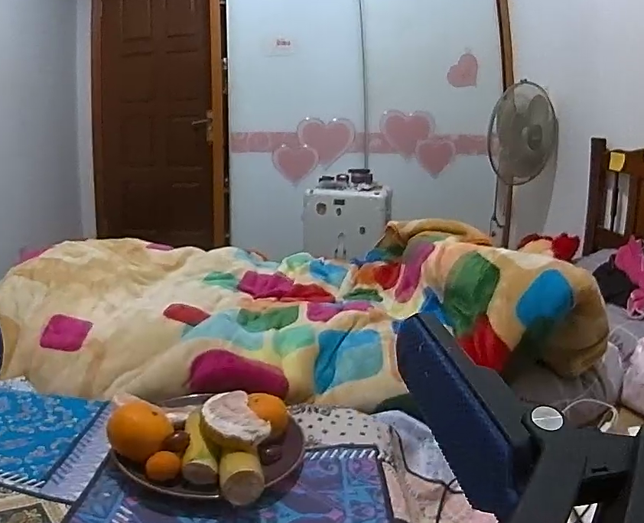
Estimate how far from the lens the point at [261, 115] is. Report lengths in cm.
220.7 cm.
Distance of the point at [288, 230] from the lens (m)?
2.341 m.
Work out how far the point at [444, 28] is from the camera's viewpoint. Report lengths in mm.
2137 mm.
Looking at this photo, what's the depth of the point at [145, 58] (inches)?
102.5 in.
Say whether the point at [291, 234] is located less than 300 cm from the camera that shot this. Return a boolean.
True
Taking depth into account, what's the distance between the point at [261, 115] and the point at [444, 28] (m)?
1.048 m.
